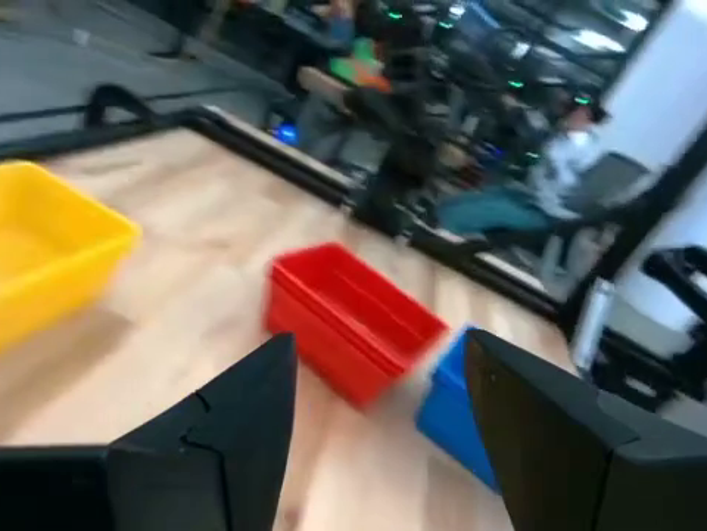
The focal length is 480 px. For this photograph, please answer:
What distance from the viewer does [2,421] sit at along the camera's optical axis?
10.38 inches

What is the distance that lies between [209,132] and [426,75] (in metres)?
0.387

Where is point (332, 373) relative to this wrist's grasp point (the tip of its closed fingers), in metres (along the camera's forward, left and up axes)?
(0.311, 0.025, -0.075)

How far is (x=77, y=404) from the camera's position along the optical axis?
0.963 feet

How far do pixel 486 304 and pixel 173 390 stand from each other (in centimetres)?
53.2

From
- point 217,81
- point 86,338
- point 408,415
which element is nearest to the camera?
point 86,338

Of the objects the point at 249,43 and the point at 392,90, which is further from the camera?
the point at 249,43

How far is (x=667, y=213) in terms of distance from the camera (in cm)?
72.5

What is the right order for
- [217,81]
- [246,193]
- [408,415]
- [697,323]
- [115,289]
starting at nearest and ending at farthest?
[115,289]
[408,415]
[246,193]
[697,323]
[217,81]

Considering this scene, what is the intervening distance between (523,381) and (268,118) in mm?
3725

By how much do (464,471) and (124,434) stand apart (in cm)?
27.8

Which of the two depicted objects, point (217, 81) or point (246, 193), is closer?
point (246, 193)

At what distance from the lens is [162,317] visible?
0.392 m

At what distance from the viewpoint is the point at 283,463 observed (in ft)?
0.297

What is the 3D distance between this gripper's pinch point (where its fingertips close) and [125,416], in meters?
0.259

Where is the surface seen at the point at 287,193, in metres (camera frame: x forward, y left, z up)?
(0.742, 0.103, 0.111)

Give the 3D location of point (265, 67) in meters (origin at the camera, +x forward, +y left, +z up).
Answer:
(3.978, 0.738, 1.659)

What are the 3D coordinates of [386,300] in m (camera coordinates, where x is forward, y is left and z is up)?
(0.497, -0.034, -0.036)

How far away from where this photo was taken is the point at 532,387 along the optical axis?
77 mm

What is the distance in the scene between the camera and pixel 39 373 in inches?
11.74

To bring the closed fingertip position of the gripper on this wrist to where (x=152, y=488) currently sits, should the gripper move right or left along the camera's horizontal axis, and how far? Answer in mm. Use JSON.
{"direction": "left", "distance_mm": 24}

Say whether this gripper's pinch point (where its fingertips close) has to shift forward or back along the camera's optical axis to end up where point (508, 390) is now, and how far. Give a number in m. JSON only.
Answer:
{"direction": "back", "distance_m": 0.025}

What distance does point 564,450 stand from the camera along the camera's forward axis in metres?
0.069

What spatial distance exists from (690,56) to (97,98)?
3.590 m

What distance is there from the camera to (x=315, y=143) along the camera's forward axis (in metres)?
2.495

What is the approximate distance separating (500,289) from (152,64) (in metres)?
3.665
